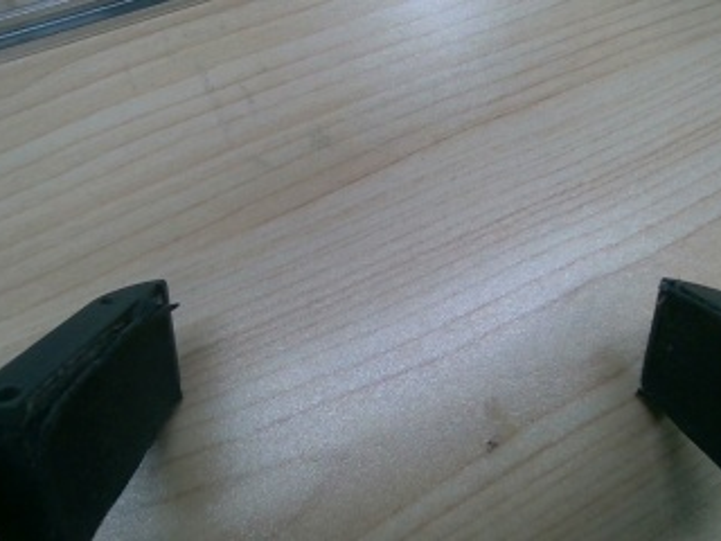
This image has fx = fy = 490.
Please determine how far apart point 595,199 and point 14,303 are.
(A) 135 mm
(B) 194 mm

A

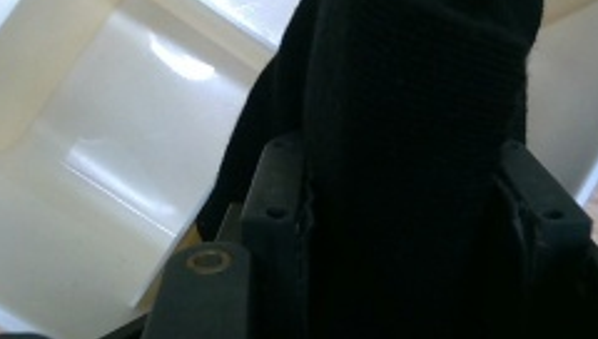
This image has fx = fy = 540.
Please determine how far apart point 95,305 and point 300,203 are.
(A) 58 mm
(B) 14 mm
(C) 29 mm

A

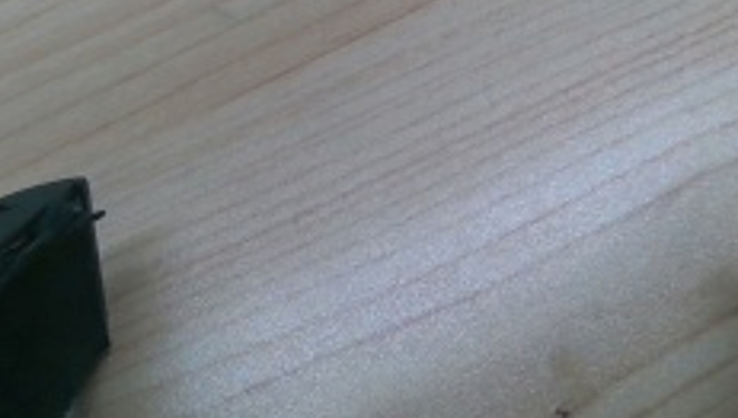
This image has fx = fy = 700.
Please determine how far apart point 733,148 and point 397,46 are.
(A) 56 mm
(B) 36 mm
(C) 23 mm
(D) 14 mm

A

